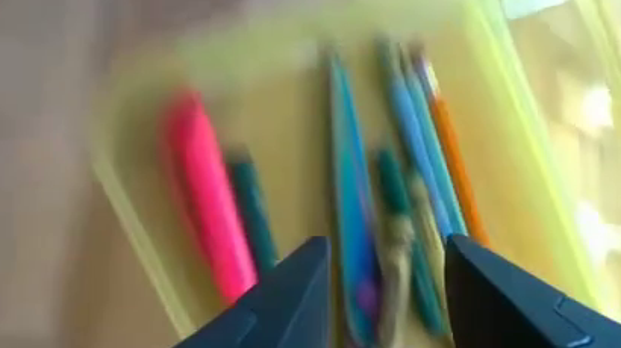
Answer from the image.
Is it the spot at 412,20 or the spot at 93,62 that's farther from the camera?
Answer:
spot at 412,20
Of the two, the spot at 485,47 and the spot at 164,271, which is closest to the camera?
Answer:
spot at 164,271
Between the spot at 592,218 and the spot at 485,47, how far is it? Measure in centimeters. Just the number.
Answer:
10.5
What's the distance to the spot at 592,218 from the camera position? Measure in centimeters. Just the number.
Answer:
24.1
Tell me if the spot at 397,226 is nearer to the camera than 9 centimeters.
Answer:
no
